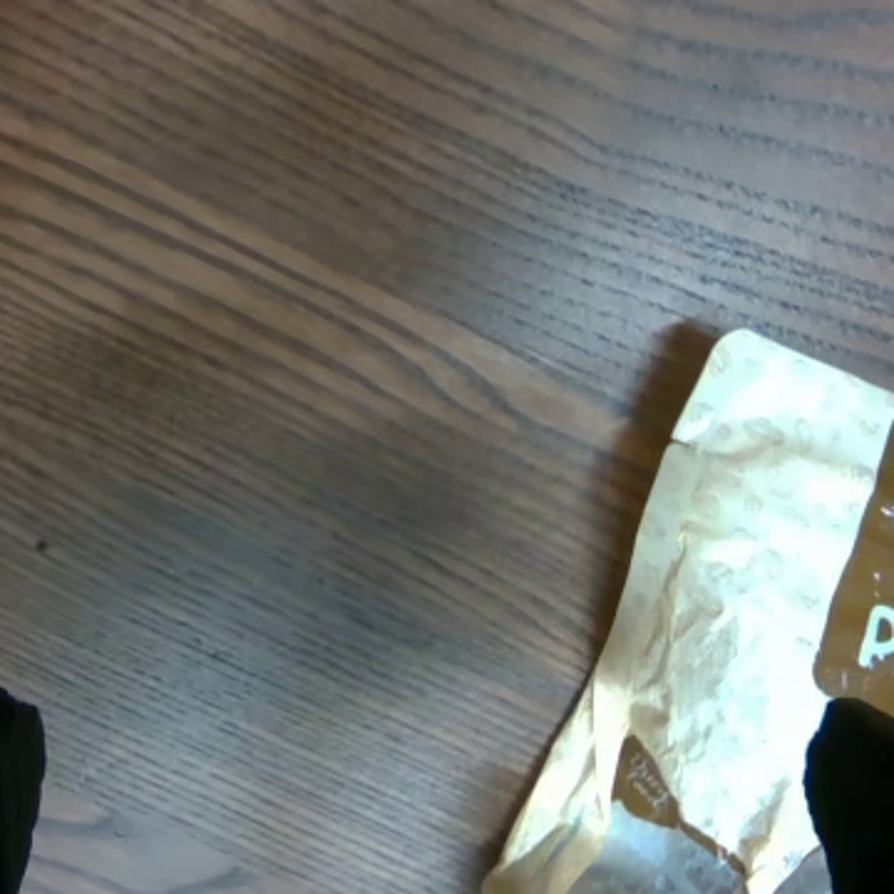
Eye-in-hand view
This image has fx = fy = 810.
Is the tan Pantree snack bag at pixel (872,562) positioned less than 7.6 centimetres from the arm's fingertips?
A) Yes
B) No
B)
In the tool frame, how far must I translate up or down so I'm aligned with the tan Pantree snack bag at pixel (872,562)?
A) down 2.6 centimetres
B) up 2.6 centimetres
A)
